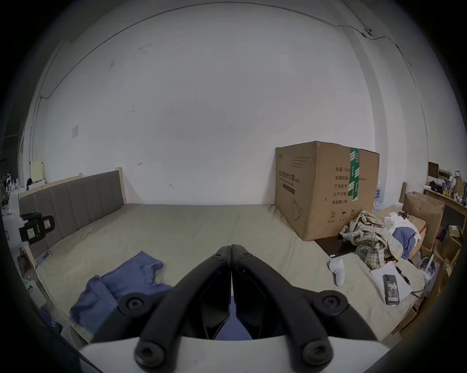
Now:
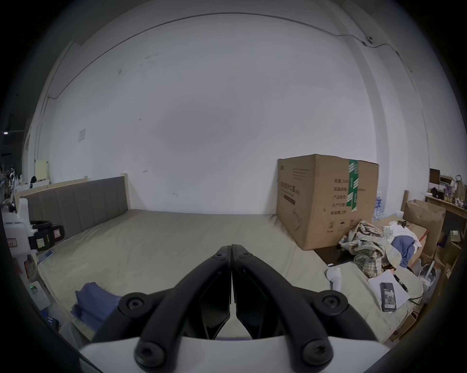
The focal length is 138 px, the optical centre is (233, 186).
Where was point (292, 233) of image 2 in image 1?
[292, 223]
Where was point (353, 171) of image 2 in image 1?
[354, 160]
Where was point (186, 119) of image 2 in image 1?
[180, 108]
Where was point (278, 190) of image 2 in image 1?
[276, 180]
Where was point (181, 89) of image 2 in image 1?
[174, 78]
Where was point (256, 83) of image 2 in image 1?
[253, 71]
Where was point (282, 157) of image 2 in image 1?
[280, 145]
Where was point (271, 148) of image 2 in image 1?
[268, 136]
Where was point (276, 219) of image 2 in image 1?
[275, 209]
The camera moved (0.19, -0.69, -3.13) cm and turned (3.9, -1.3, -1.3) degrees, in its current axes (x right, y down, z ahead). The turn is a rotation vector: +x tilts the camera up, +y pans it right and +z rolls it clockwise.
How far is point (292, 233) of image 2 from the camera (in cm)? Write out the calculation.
Same point in image 1: (292, 223)
Lens distortion: too large to triangulate
Depth ≈ 80.1 cm
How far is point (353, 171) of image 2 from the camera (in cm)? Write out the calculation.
Same point in image 1: (354, 160)
Lens distortion: too large to triangulate
Depth ≈ 54.9 cm
